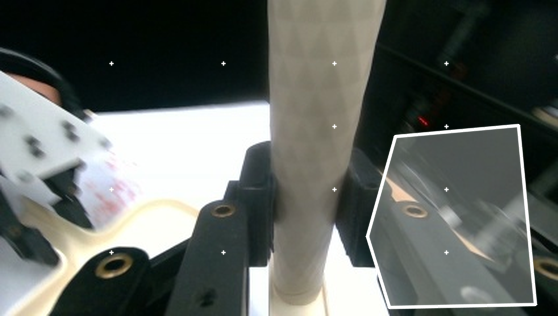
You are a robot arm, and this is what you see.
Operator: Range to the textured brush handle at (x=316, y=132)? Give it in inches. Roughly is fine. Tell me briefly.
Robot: Roughly 3 inches.
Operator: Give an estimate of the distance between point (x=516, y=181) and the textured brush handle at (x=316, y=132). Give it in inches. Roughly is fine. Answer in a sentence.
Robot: I'd say 66 inches.
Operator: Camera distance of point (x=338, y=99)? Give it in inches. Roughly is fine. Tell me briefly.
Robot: Close to 3 inches.
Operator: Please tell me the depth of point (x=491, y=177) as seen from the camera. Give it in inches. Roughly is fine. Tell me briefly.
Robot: Roughly 57 inches.
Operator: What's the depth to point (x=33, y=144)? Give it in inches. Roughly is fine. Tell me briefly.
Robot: Close to 6 inches.
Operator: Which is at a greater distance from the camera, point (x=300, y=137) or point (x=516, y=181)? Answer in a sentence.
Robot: The more distant is point (x=516, y=181).
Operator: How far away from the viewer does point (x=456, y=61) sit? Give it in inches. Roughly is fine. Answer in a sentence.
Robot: It's roughly 67 inches from the lens.
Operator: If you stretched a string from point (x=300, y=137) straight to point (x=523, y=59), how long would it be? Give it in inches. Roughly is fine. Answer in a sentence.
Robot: It's about 73 inches.
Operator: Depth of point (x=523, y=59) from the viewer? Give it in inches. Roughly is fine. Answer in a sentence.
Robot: It's roughly 56 inches from the lens.
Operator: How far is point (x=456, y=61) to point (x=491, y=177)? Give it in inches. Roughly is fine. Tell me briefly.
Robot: approx 29 inches
